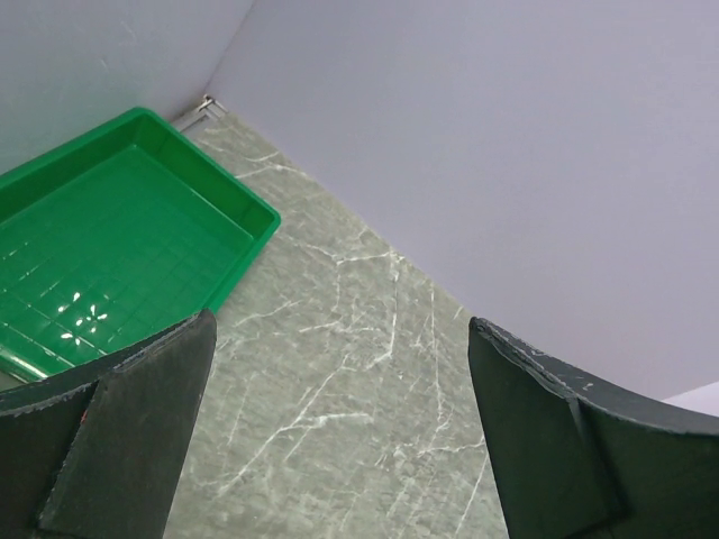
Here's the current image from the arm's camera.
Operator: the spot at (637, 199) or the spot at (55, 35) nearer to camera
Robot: the spot at (55, 35)
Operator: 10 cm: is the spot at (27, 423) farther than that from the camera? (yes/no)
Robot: no
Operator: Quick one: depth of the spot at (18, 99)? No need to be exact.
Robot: 38 cm
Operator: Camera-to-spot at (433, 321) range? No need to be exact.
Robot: 87 cm
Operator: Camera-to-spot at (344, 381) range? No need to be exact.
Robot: 65 cm
